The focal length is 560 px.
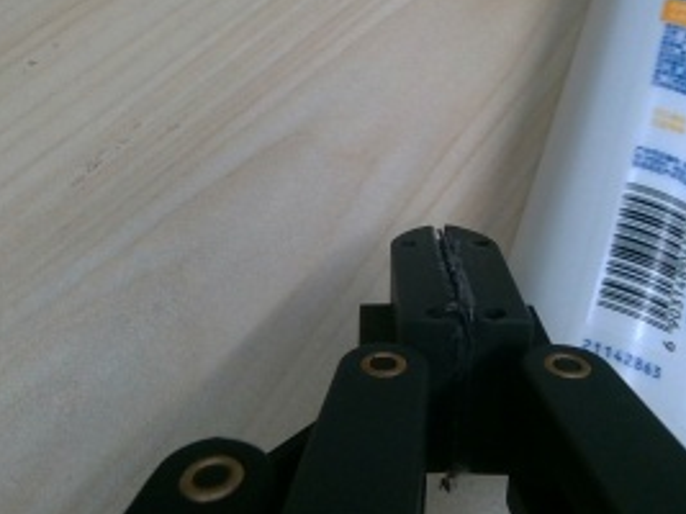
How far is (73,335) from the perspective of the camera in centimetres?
12.7

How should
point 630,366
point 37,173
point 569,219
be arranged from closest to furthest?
1. point 630,366
2. point 569,219
3. point 37,173

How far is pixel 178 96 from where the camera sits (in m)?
0.15

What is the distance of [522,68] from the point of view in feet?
0.50

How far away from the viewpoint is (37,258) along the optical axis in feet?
0.43

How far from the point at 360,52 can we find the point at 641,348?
0.10 m

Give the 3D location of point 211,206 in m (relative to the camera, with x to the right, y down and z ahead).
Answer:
(-0.031, -0.012, 0.137)

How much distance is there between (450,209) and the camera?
0.456ft

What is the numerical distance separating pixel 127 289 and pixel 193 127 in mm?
43

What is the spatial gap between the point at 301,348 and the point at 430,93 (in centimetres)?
7.6

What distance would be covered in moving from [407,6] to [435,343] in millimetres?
117

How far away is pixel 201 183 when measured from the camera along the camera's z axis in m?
0.14

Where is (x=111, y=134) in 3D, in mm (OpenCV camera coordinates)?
(-57, -30, 142)

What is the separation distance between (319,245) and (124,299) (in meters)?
0.04

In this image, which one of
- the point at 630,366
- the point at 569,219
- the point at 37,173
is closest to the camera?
the point at 630,366

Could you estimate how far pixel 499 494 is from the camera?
99 mm

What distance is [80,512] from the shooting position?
0.381 ft

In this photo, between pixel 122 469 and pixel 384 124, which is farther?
pixel 384 124

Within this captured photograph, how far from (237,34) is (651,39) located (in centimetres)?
10.6

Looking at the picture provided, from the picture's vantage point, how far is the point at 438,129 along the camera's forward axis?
0.478ft

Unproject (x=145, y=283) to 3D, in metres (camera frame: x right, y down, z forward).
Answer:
(-0.044, 0.006, 0.130)

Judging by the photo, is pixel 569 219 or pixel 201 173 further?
pixel 201 173

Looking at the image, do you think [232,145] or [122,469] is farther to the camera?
[232,145]
